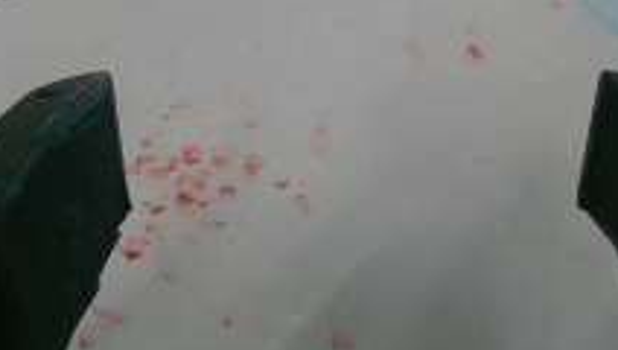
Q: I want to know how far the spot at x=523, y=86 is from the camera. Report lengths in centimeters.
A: 14.4 cm
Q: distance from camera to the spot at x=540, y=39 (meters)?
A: 0.148 m
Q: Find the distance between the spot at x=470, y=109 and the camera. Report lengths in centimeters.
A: 14.4 cm
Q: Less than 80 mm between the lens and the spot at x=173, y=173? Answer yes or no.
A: no
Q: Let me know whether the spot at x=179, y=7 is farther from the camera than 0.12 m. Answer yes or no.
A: yes
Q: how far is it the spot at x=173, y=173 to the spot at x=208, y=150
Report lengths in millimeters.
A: 10 mm
